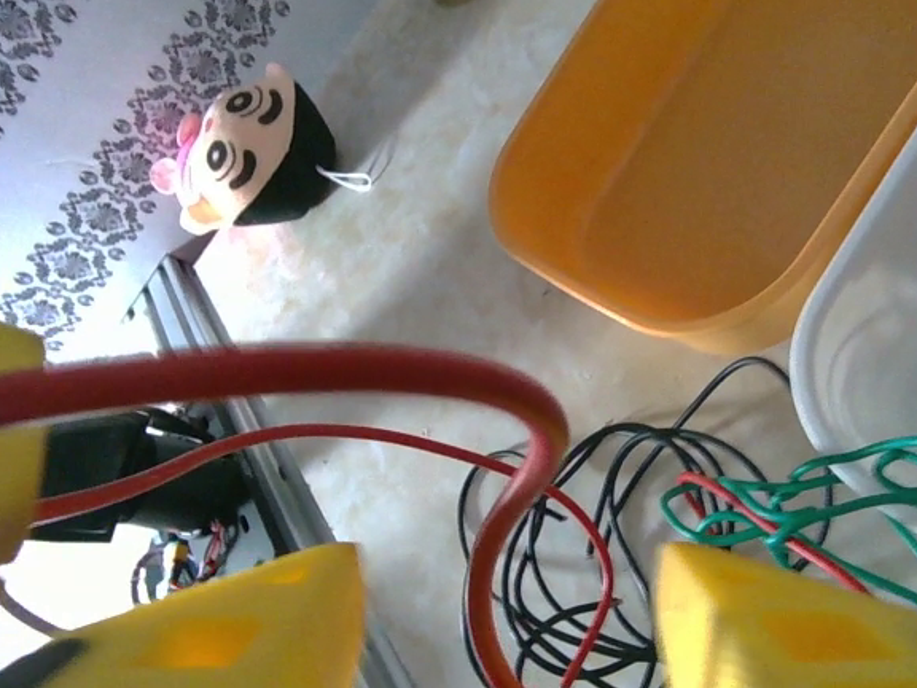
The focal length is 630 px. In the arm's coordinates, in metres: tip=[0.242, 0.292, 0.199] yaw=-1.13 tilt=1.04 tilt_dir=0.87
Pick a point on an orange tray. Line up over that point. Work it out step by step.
Orange tray: at (736, 96)
Where the gripper would land: (796, 613)
Error right in the image ~ 0.021 m (as if seen from straight overhead; perspective puts the point's pixel left of the landing spot)
Error up in the image ~ 0.238 m
Image right, in the arm's axes = (cos(yaw), sin(yaw)) = (cos(-1.13), sin(-1.13)) = (0.427, -0.904)
Image up, in the arm's axes = (-sin(yaw), cos(yaw)) = (0.904, 0.427)
Move = error right * image right + error up * image up = 0.021 * (0.427, -0.904) + 0.238 * (0.904, 0.427) = (0.224, 0.083) m
New position = tip + move = (0.242, 0.292) + (0.224, 0.083) = (0.466, 0.375) m
Distance to move = sqrt(0.224**2 + 0.083**2) = 0.239 m
Already lined up (within 0.02 m)? 0.239 >= 0.02, so no
